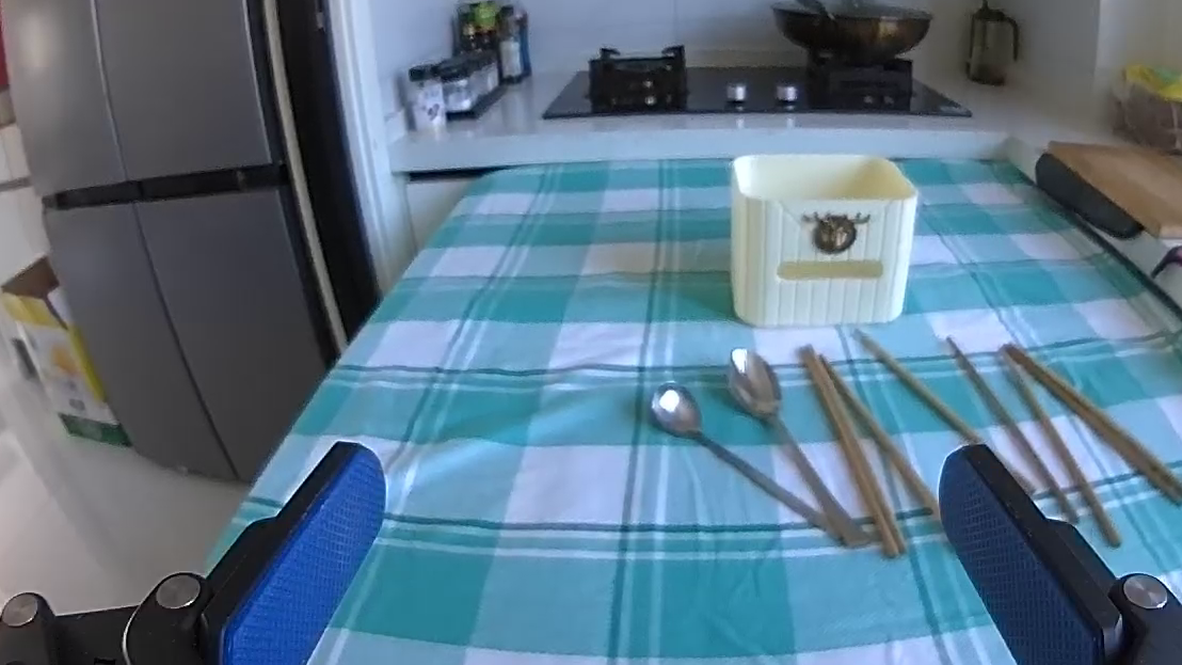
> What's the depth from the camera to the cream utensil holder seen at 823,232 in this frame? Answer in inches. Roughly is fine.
22 inches
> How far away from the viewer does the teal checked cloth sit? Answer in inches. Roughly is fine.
13 inches
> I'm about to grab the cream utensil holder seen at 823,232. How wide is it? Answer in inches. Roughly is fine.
6 inches
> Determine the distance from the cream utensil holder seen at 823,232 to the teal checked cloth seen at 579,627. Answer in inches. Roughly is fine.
15 inches
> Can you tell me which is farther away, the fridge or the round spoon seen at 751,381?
The fridge
